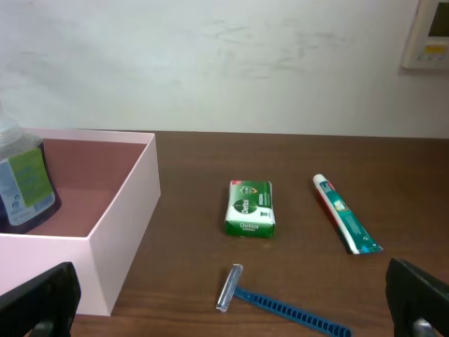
Query: To grasp the green soap pack, what opening width is needed (centimetres)? Roughly is fine. Number only.
Result: 5
Query: how far away is the green soap pack from the camera in this shot
Measure in centimetres. Roughly is fine. Number only.
Result: 35
Query: Distance of the green soap pack at (249, 216) relative to the blue razor at (276, 307) (centimetres)? Roughly is fine. Number only.
Result: 10
